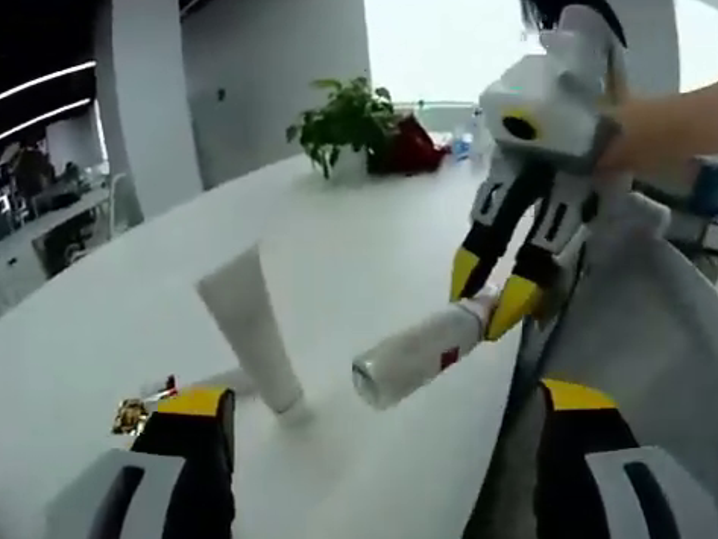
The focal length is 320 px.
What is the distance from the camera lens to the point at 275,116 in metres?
2.78

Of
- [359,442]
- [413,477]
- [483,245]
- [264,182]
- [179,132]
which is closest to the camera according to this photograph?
[483,245]

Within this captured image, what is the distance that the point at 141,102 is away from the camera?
6.683 ft

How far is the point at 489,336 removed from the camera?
0.651 ft

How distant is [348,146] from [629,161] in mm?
988

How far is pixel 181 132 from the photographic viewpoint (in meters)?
2.50

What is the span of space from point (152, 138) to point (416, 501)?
3075 millimetres

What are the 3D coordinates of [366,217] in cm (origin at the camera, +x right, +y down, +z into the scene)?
(1.8, -12.2, 75.7)

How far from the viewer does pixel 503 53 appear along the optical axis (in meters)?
1.71

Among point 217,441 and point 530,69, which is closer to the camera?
point 217,441

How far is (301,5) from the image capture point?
6.861ft

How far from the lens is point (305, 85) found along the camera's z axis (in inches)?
98.39

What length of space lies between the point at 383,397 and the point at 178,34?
3.39m

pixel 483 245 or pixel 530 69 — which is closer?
pixel 530 69

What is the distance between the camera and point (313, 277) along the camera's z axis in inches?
21.82

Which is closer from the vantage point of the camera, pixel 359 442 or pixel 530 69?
pixel 530 69

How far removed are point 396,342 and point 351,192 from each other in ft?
2.68

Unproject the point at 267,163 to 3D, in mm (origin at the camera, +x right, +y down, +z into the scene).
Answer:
(-952, -1071, 3092)

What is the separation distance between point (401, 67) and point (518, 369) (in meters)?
2.44

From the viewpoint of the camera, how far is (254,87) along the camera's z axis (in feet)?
8.87

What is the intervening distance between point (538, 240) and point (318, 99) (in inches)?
110.39

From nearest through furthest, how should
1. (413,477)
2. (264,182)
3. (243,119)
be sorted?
(413,477)
(264,182)
(243,119)

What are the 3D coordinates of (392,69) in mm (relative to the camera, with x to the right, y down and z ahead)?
(238, -1551, 2145)
